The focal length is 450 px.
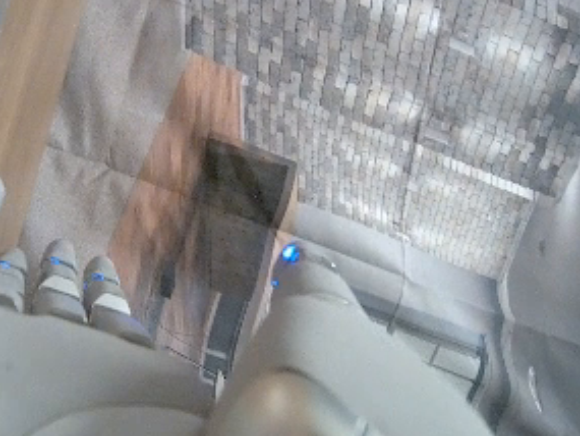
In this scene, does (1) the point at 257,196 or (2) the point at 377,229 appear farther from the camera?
(2) the point at 377,229

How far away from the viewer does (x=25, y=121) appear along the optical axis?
341 mm

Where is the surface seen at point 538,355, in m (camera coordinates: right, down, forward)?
(0.313, 0.170, 0.741)

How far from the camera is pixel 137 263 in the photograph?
517 millimetres

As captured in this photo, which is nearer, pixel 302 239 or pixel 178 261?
pixel 178 261

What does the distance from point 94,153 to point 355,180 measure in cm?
34.3

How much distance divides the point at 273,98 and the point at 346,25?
0.495 ft

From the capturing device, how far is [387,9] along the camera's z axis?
69.8 centimetres

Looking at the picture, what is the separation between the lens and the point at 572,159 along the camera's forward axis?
2.626ft

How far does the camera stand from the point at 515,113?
0.77 meters

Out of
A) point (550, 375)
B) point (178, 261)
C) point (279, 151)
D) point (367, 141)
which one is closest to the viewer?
point (178, 261)

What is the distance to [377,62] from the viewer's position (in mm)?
682

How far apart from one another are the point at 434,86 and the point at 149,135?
0.41m

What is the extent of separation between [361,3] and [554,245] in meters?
0.41

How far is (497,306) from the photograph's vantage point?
28.42 inches

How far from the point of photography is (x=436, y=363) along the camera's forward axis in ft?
2.19

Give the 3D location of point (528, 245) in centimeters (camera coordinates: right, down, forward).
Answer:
(30.9, 3.4, 75.5)

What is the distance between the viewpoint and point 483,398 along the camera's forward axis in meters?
0.69

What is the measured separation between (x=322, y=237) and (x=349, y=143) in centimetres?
12.6

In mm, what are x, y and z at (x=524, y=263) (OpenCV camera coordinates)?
(301, 57, 749)

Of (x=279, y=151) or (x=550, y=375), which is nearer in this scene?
(x=279, y=151)

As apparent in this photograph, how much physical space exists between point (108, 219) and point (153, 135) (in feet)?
0.37

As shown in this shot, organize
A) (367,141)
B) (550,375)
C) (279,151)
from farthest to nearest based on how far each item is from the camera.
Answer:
(550,375)
(367,141)
(279,151)
